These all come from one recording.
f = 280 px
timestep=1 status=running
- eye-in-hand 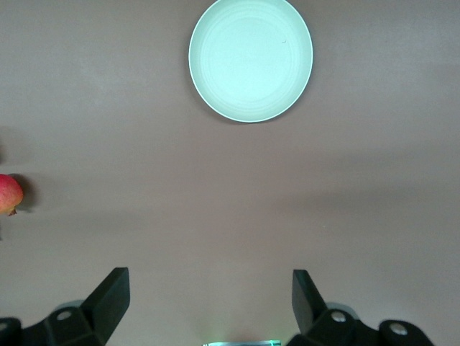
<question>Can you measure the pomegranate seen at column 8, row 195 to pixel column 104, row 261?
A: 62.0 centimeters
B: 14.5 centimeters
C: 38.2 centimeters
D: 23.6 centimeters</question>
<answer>D</answer>
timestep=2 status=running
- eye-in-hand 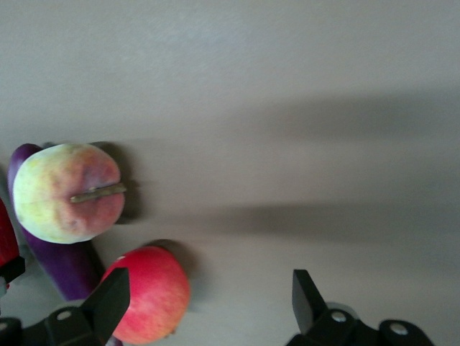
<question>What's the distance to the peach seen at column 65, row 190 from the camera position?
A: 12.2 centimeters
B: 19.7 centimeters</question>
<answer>B</answer>
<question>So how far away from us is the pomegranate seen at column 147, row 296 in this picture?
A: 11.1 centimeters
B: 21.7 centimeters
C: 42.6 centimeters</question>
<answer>B</answer>
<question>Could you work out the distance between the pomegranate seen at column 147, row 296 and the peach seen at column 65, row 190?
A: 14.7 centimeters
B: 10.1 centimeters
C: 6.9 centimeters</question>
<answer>B</answer>
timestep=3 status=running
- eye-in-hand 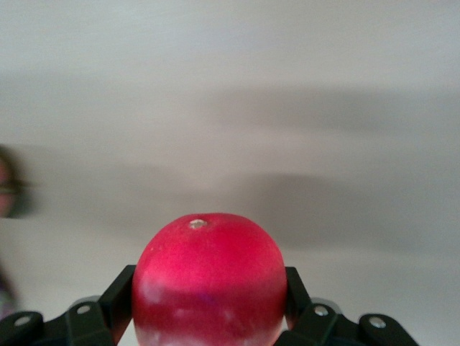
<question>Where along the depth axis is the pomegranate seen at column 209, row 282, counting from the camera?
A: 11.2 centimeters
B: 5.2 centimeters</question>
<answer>A</answer>
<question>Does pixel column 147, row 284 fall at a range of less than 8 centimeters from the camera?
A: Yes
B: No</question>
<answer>B</answer>
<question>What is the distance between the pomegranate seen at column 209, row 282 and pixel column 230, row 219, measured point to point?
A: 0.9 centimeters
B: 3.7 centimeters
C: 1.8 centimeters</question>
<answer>B</answer>
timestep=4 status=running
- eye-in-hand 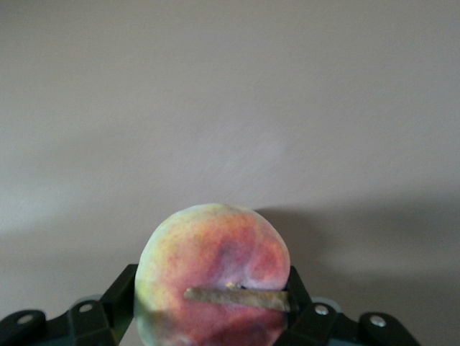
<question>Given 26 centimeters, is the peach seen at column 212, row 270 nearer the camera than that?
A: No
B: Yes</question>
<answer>B</answer>
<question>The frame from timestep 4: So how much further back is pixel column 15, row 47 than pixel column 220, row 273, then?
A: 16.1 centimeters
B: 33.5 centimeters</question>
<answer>A</answer>
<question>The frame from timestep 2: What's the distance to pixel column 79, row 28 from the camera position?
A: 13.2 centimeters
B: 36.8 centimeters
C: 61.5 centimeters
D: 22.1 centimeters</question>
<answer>D</answer>
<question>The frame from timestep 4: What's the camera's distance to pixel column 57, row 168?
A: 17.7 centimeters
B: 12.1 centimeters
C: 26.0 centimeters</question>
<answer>C</answer>
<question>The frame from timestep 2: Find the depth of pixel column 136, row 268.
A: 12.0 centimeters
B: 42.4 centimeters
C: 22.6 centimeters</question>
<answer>C</answer>
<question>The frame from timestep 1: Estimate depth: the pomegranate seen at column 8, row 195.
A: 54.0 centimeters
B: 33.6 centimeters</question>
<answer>A</answer>
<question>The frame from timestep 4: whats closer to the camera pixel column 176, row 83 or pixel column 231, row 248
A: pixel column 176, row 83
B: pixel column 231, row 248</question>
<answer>B</answer>
